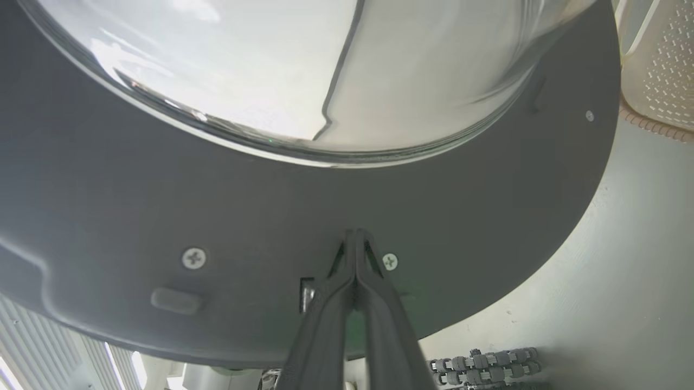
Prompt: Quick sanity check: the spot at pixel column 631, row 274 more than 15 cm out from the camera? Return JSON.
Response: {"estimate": true}

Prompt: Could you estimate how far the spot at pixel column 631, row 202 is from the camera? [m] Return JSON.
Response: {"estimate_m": 0.340}

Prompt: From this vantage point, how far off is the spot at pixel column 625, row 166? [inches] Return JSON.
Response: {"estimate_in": 13.6}

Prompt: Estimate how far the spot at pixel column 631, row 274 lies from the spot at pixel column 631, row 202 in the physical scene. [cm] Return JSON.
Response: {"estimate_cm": 9.6}

